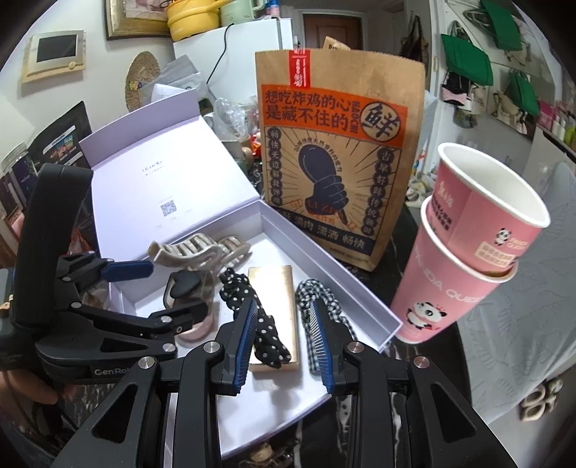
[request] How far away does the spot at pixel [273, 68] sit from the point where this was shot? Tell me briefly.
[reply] The estimated depth of the spot at pixel [273, 68] from the camera is 15.5 centimeters.
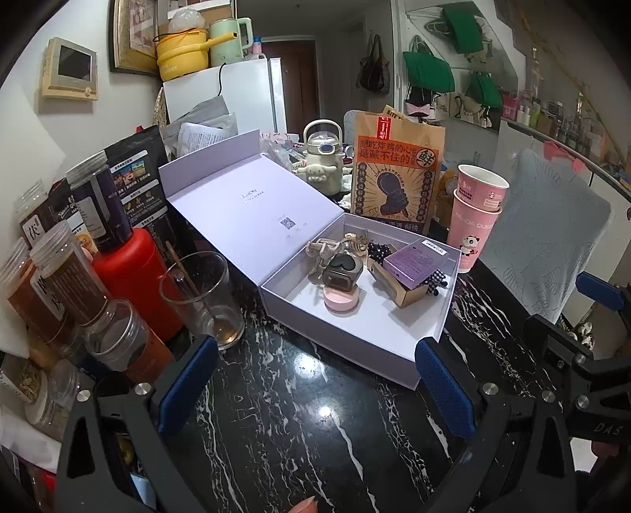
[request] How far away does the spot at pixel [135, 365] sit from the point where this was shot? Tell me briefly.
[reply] The estimated depth of the spot at pixel [135, 365] from the camera is 20.0 centimeters.
